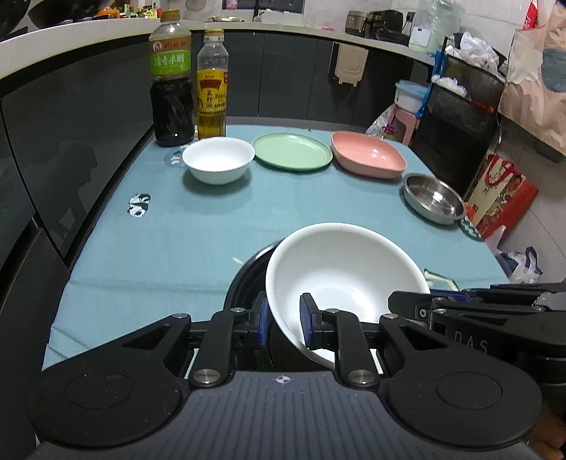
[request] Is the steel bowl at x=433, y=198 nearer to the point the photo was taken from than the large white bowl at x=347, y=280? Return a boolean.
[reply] false
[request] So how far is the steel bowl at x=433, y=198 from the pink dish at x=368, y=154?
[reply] About 161 mm apart.
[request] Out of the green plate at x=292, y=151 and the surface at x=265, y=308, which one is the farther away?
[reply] Probably the green plate at x=292, y=151.
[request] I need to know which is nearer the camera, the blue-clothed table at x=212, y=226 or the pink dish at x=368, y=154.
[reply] The blue-clothed table is nearer.
